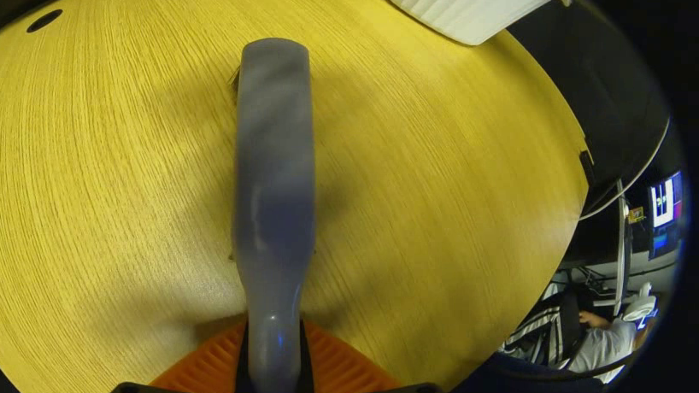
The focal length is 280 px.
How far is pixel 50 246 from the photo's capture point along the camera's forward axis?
3.14 inches

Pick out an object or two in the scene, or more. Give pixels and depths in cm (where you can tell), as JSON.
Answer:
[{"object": "wooden bench", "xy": [72, 199], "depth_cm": 9.0}, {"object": "broom", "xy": [274, 182]}]

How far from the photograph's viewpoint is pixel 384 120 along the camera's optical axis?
0.574 ft

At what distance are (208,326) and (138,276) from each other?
4.9 cm

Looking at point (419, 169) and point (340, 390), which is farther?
point (419, 169)

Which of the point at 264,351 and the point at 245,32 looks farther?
the point at 245,32

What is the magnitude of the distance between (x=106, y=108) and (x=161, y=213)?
0.085 metres

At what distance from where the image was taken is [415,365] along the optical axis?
16.4 centimetres

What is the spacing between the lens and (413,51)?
0.669 ft

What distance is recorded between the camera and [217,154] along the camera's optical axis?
0.129m

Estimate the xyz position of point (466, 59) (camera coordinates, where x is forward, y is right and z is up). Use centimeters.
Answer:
(23.9, 13.7, 16.3)

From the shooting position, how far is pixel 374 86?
0.177 m

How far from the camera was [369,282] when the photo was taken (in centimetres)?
15.4

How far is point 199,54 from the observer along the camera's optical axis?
0.132 metres

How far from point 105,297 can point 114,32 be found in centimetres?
20.8

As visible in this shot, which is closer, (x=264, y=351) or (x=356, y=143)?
(x=264, y=351)

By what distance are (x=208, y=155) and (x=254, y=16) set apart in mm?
130

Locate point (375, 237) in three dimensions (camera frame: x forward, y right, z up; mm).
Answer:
(159, 16, -27)
